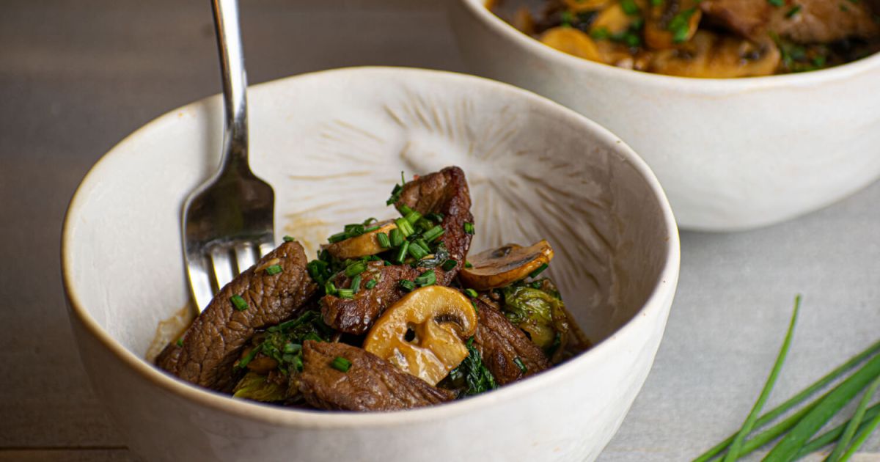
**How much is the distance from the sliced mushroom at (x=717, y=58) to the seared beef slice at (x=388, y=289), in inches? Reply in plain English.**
It's about 6.5in.

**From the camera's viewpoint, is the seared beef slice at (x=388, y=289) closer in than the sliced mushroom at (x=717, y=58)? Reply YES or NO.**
YES.

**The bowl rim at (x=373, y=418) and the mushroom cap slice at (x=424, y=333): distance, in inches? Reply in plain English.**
Straight line: 2.1in.

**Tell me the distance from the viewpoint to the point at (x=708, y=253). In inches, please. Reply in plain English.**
I'd say 17.8in.

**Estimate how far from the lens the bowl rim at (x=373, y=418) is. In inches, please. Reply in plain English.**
Estimated at 11.1in.

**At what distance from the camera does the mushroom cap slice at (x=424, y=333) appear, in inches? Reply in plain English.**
13.1in or so.

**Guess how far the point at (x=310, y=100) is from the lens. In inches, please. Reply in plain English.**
That's 16.0in.

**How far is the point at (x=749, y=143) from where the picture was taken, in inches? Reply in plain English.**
Looks like 15.8in.

